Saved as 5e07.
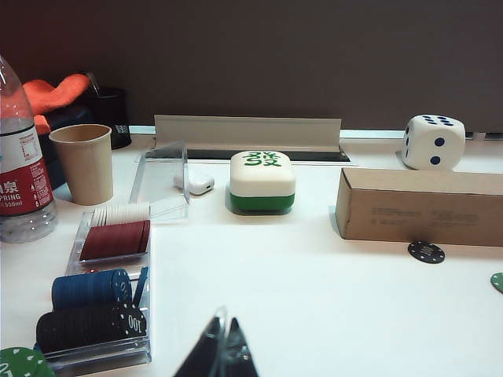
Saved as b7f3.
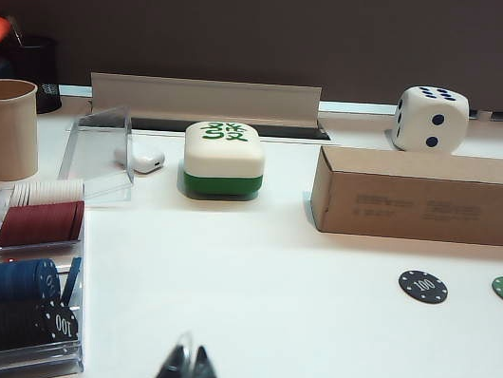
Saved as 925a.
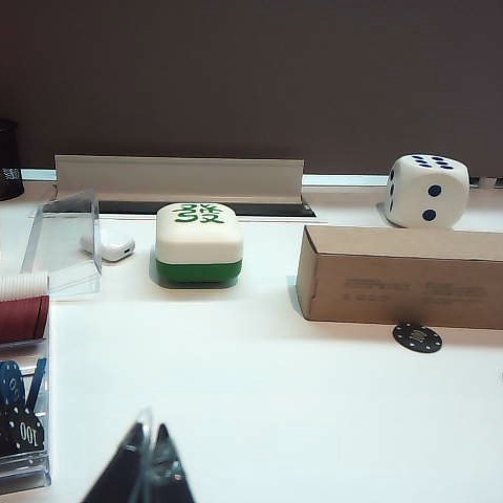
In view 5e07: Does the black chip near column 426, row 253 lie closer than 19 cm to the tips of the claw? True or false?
False.
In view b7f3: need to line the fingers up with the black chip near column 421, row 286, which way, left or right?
Right.
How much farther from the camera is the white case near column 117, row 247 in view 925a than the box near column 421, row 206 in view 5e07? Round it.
11 cm.
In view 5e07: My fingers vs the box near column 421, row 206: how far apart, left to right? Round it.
Right: 19 cm.
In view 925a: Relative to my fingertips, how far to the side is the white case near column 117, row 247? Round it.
Left: 8 cm.
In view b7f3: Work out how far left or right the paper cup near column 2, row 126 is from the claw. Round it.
Left: 22 cm.
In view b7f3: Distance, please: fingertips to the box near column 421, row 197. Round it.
Approx. 37 cm.
